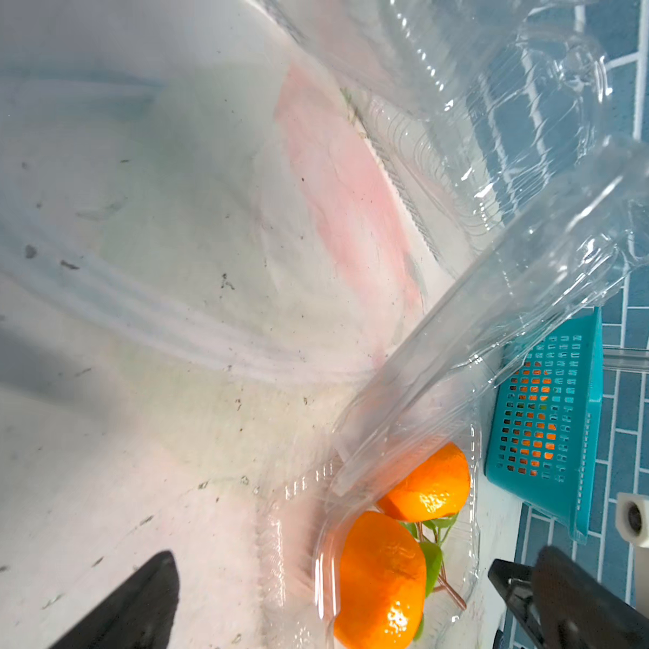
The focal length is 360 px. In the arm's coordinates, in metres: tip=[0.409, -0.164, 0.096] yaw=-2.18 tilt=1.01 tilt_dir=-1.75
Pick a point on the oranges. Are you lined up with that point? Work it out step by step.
Oranges: pixel (383, 568)
Where the gripper would land, going straight down: (183, 469)
Error right in the image ≈ 0.072 m
Error up in the image ≈ -0.062 m
Image right, in the arm's axes = (cos(yaw), sin(yaw)) = (cos(-2.18), sin(-2.18)) = (-0.572, -0.820)
Image up, in the arm's axes = (-sin(yaw), cos(yaw)) = (0.820, -0.572)
Move = error right × image right + error up × image up = 0.072 × (-0.572, -0.820) + (-0.062) × (0.820, -0.572) = (-0.092, -0.024) m
Goal = tip + move = (0.409, -0.164) + (-0.092, -0.024) = (0.317, -0.188) m
Length of the move = √((-0.092)² + (-0.024)²) = 0.095 m
Lined up (within 0.02 m)? 0.095 ≥ 0.02, so no
